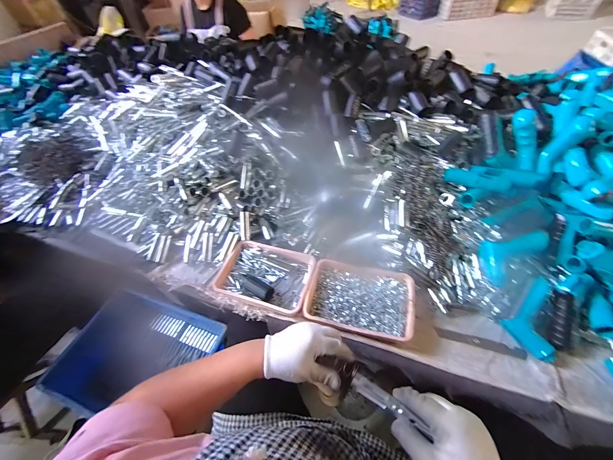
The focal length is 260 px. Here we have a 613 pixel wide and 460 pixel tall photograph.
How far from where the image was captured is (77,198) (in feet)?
2.607

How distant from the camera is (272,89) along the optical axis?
661mm

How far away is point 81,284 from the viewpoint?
851 millimetres

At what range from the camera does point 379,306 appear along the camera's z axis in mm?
516

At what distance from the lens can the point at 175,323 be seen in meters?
0.798

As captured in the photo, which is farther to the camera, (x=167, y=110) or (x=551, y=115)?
(x=167, y=110)

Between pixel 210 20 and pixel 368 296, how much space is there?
187.5 centimetres

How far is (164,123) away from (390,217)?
640 mm

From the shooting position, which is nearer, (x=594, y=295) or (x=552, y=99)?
(x=594, y=295)

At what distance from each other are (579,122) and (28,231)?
1.383 metres

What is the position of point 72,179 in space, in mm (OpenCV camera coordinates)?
(-726, -157, 806)

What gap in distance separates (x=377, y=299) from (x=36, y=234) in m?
0.967

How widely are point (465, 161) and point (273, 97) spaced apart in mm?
483

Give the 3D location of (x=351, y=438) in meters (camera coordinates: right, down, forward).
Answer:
(0.073, 0.342, 0.425)

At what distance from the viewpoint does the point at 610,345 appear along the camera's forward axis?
44.7 cm

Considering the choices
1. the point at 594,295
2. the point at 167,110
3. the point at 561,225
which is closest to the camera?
the point at 594,295

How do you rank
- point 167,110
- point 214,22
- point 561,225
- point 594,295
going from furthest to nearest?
point 214,22
point 167,110
point 561,225
point 594,295

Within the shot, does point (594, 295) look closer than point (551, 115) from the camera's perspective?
Yes

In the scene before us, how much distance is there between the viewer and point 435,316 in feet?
1.653

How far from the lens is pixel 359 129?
63.5 cm

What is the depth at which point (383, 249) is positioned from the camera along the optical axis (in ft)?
1.888

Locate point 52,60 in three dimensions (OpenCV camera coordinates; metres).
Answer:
(-1.244, -0.830, 1.270)

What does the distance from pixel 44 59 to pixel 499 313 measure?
204.0cm
